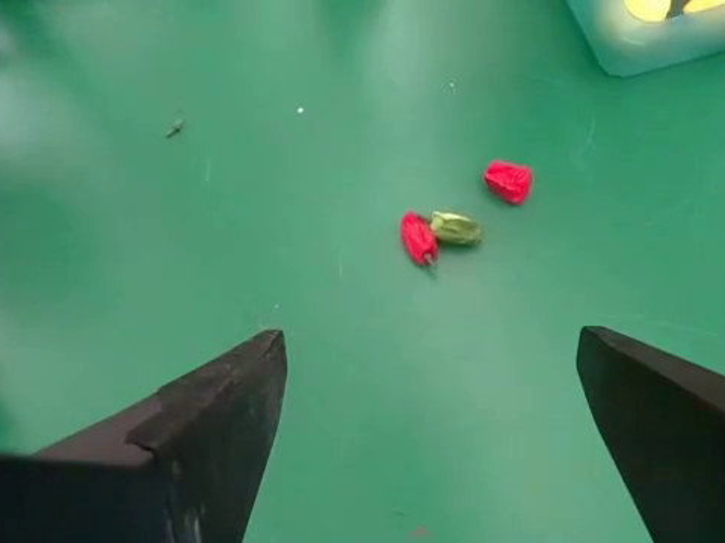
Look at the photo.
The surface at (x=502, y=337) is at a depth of 34.5 centimetres.
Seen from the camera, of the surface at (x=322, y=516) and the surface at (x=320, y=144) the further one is the surface at (x=320, y=144).
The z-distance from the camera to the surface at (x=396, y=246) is 37.4 centimetres.
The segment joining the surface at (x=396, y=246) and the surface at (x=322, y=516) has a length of 19.3 centimetres.
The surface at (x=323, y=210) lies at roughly 39.0 centimetres from the camera.
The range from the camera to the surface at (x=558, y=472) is 31.3 centimetres.
